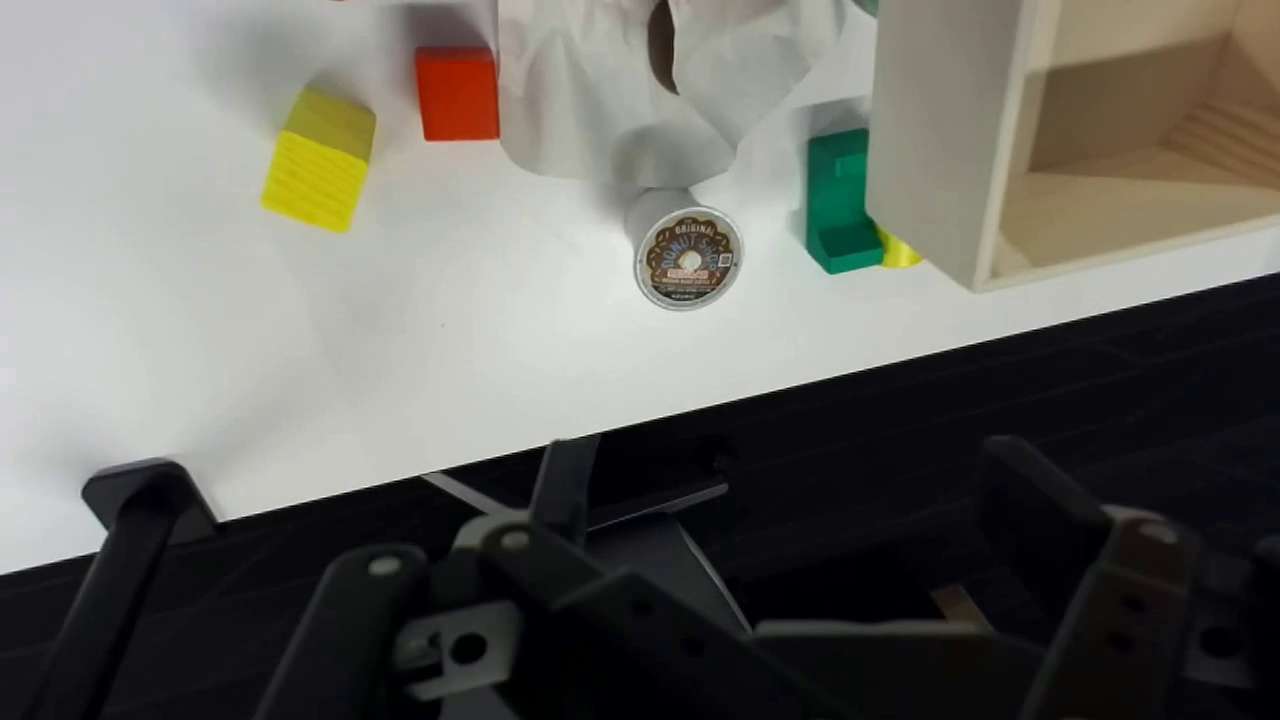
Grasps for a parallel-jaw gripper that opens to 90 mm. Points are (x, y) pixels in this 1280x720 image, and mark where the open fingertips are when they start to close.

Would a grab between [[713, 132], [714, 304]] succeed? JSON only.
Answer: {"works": true}

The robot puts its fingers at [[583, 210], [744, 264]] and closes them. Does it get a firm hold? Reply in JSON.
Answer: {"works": true}

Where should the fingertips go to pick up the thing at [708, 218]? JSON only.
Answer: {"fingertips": [[607, 275], [735, 187]]}

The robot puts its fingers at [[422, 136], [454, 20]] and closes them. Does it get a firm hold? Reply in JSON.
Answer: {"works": false, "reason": "blocked"}

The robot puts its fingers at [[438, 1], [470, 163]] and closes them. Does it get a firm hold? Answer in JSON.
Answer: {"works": true}

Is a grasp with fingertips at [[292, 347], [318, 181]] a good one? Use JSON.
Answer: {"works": false, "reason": "finger_hits_object"}

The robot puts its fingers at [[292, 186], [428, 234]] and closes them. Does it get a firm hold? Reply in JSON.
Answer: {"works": false, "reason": "finger_hits_object"}

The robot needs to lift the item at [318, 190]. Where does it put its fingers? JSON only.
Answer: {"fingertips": [[246, 127], [394, 180]]}

